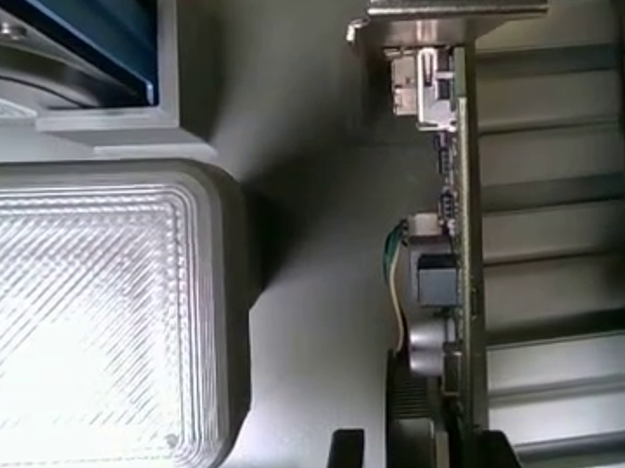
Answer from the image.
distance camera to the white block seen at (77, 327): 2.3 in
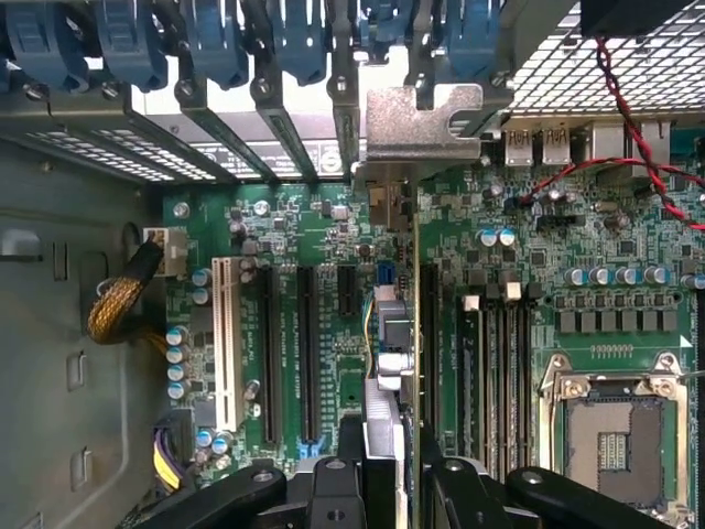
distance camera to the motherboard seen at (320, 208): 8.8 in
